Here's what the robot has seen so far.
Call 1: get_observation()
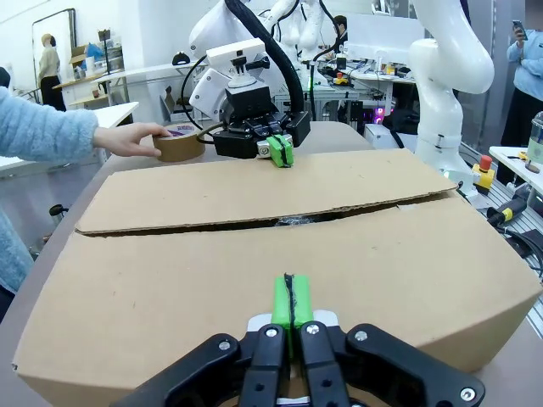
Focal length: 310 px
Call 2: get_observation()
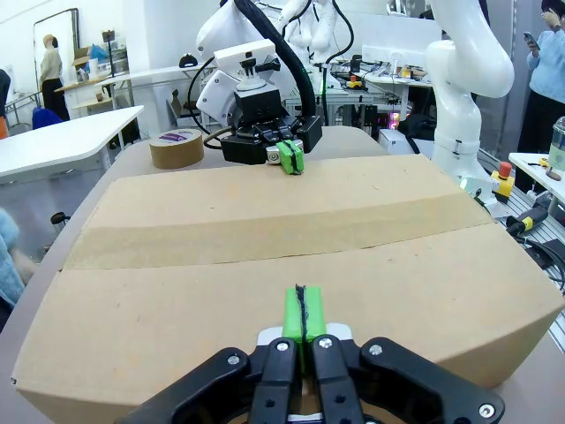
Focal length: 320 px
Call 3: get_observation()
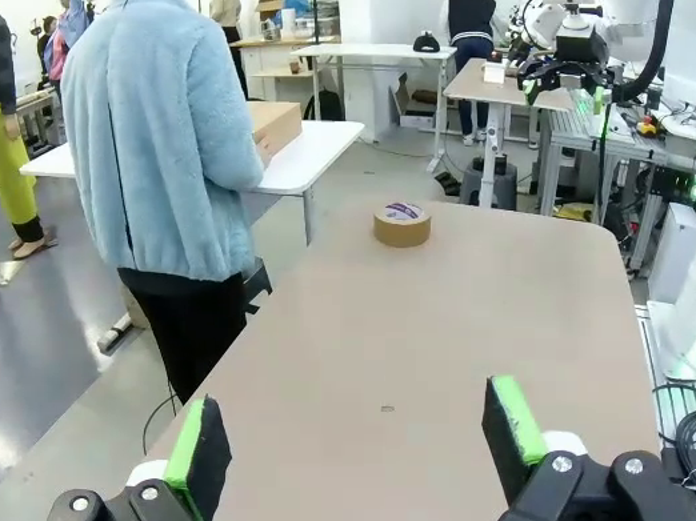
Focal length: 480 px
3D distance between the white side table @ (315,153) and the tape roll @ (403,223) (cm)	59.0
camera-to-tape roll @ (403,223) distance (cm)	86.1
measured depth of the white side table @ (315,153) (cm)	136.5
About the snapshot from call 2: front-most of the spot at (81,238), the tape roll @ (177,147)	spot at (81,238)
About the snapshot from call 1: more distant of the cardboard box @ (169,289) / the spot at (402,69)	spot at (402,69)
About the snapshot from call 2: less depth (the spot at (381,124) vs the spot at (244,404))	spot at (244,404)
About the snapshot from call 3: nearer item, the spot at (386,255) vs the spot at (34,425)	spot at (386,255)
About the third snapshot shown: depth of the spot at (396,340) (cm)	67.4
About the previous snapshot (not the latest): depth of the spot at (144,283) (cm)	18.4
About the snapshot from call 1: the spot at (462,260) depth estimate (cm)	18.3
